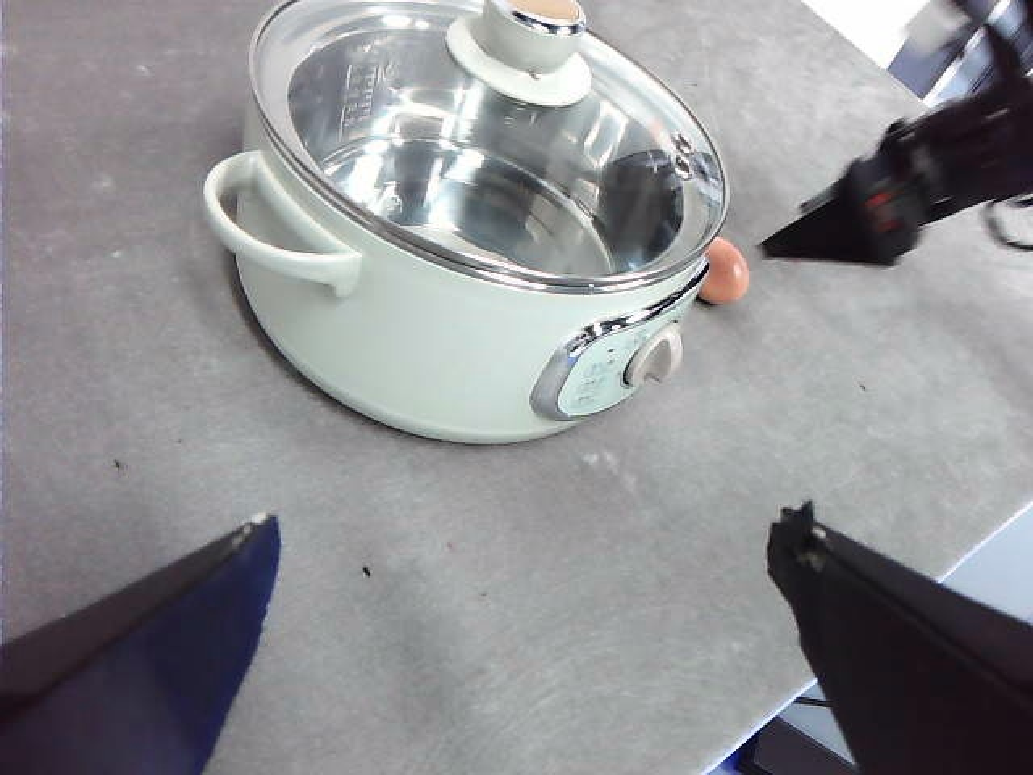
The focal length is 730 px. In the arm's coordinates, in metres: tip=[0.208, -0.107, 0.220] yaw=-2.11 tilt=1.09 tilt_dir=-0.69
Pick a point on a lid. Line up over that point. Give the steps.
Lid: at (593, 194)
Going straight down, the gripper lands: below the image
Offset right in the image ≈ 0.083 m
Offset up in the image ≈ 0.332 m
Image right, in the arm's axes = (cos(yaw), sin(yaw)) = (cos(-2.11), sin(-2.11)) = (-0.513, -0.858)
Image up, in the arm's axes = (-sin(yaw), cos(yaw)) = (0.858, -0.513)
Move = offset right × image right + offset up × image up = 0.083 × (-0.513, -0.858) + 0.332 × (0.858, -0.513) = (0.242, -0.242) m
Goal = tip + move = (0.208, -0.107) + (0.242, -0.242) = (0.450, -0.349) m
Length of the move = √(0.242² + (-0.242)²) = 0.342 m
Lined up to begin with (within 0.02 m)? 0.342 ≥ 0.02, so no
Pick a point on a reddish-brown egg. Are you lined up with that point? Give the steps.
Reddish-brown egg: at (727, 283)
Going straight down, the gripper lands: below the image
Offset right in the image ≈ 0.201 m
Offset up in the image ≈ 0.334 m
Image right, in the arm's axes = (cos(yaw), sin(yaw)) = (cos(-2.11), sin(-2.11)) = (-0.513, -0.858)
Image up, in the arm's axes = (-sin(yaw), cos(yaw)) = (0.858, -0.513)
Move = offset right × image right + offset up × image up = 0.201 × (-0.513, -0.858) + 0.334 × (0.858, -0.513) = (0.183, -0.344) m
Goal = tip + move = (0.208, -0.107) + (0.183, -0.344) = (0.391, -0.451) m
Length of the move = √(0.183² + (-0.344)²) = 0.390 m
Lined up (within 0.02 m)? 0.390 ≥ 0.02, so no
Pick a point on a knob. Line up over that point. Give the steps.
Knob: at (657, 356)
Going straight down, the gripper lands: below the image
Offset right in the image ≈ 0.102 m
Offset up in the image ≈ 0.181 m
Image right, in the arm's axes = (cos(yaw), sin(yaw)) = (cos(-2.11), sin(-2.11)) = (-0.513, -0.858)
Image up, in the arm's axes = (-sin(yaw), cos(yaw)) = (0.858, -0.513)
Move = offset right × image right + offset up × image up = 0.102 × (-0.513, -0.858) + 0.181 × (0.858, -0.513) = (0.103, -0.180) m
Goal = tip + move = (0.208, -0.107) + (0.103, -0.180) = (0.311, -0.287) m
Length of the move = √(0.103² + (-0.180)²) = 0.207 m
Lined up to begin with (within 0.02 m)? 0.207 ≥ 0.02, so no
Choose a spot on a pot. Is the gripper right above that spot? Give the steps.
Pot: at (481, 205)
Going straight down, the gripper lands: below the image
Offset right in the image ≈ 0.017 m
Offset up in the image ≈ 0.330 m
Image right, in the arm's axes = (cos(yaw), sin(yaw)) = (cos(-2.11), sin(-2.11)) = (-0.513, -0.858)
Image up, in the arm's axes = (-sin(yaw), cos(yaw)) = (0.858, -0.513)
Move = offset right × image right + offset up × image up = 0.017 × (-0.513, -0.858) + 0.330 × (0.858, -0.513) = (0.274, -0.184) m
Goal = tip + move = (0.208, -0.107) + (0.274, -0.184) = (0.482, -0.291) m
Length of the move = √(0.274² + (-0.184)²) = 0.330 m
Lined up (within 0.02 m)? 0.330 ≥ 0.02, so no
